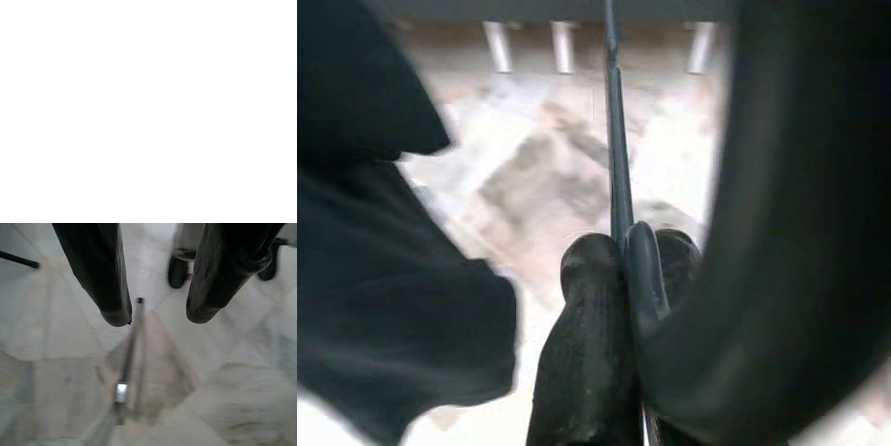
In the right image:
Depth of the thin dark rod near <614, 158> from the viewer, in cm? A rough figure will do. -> Roughly 13 cm.
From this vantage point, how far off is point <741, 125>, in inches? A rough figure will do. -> Roughly 3 in.
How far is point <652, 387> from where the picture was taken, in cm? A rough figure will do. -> Roughly 7 cm.
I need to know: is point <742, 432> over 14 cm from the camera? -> No.
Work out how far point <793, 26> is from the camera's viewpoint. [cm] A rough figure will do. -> Roughly 7 cm.
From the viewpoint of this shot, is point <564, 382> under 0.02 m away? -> No.
